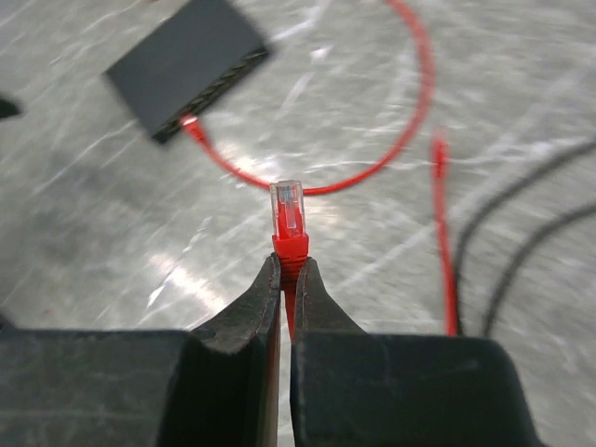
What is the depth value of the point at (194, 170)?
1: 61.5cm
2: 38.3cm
2
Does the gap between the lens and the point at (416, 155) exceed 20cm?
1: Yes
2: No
1
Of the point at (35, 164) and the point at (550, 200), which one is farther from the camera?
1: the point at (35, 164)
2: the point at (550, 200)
1
